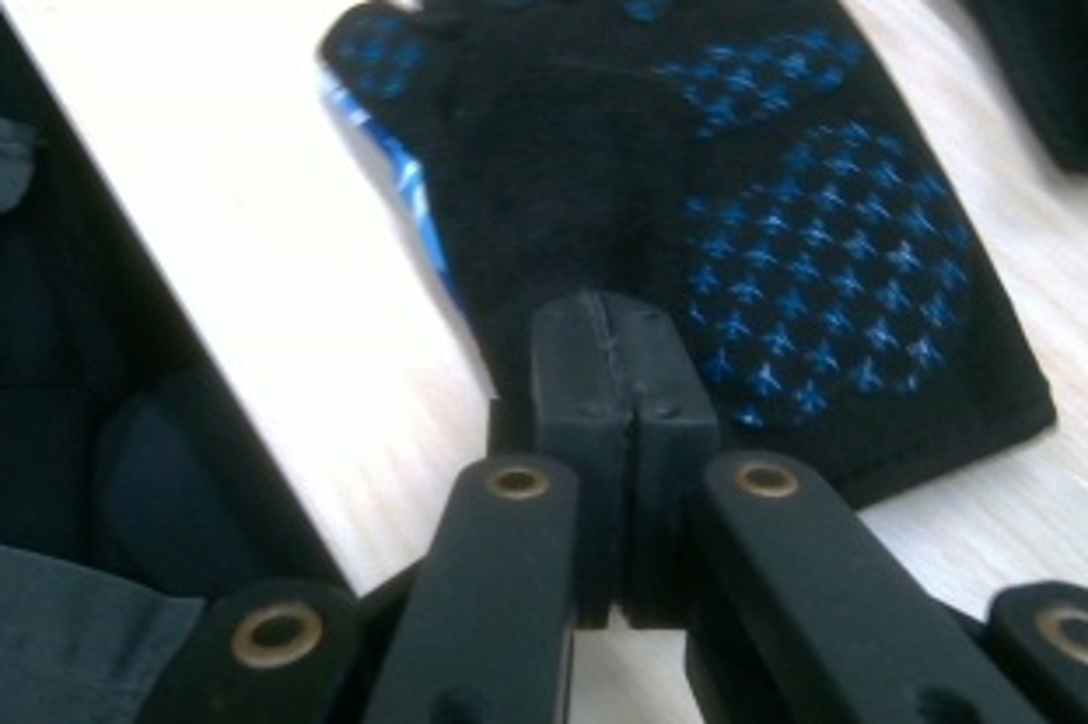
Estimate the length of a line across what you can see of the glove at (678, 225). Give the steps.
Actual span ≈ 8.5 cm
Endpoints: (478, 335), (901, 103)
Span in the image = sqrt((901 - 478)^2 + (335 - 103)^2) = 482 px
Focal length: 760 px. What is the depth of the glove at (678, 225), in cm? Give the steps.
Depth = focal length * actual span / span in the image = 760 * 8.5 / 482 = 13.4 cm
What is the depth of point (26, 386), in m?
0.23
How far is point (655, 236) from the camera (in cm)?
12.5
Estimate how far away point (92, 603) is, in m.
0.20
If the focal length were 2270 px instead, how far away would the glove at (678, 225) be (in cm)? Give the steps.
Depth = focal length * actual span / span in the image = 2270 * 8.5 / 482 = 40.0 cm
